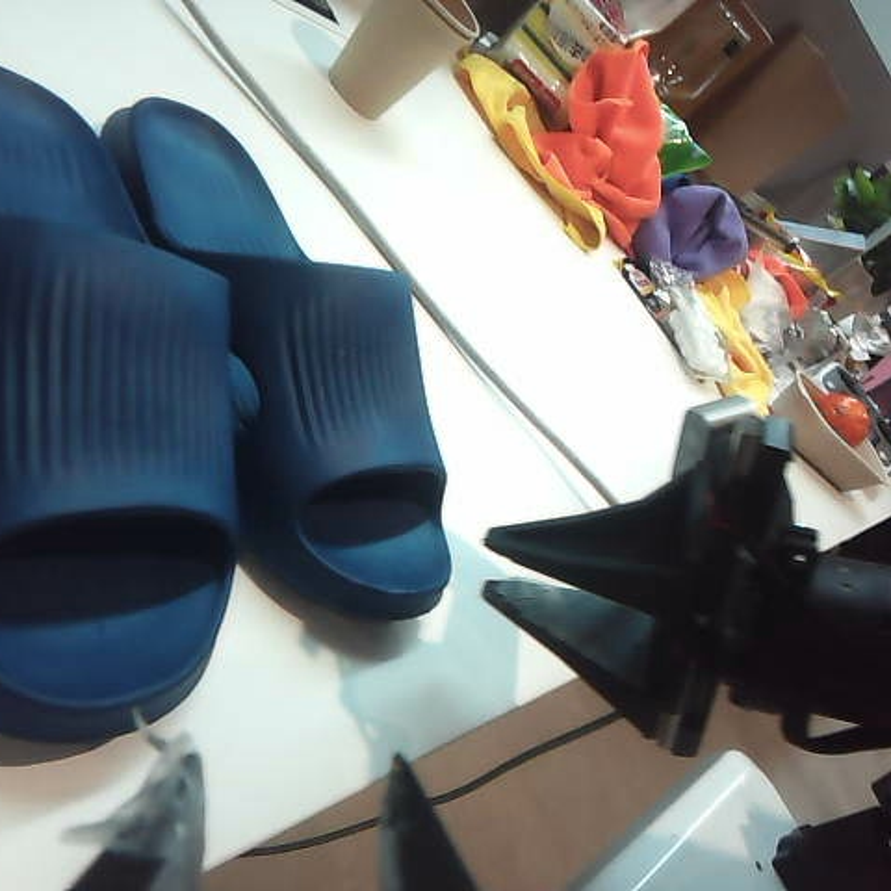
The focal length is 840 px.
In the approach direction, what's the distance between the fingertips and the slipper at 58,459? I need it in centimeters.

14.1 cm

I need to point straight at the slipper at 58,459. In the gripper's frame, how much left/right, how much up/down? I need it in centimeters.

left: 8.1 cm; down: 3.9 cm

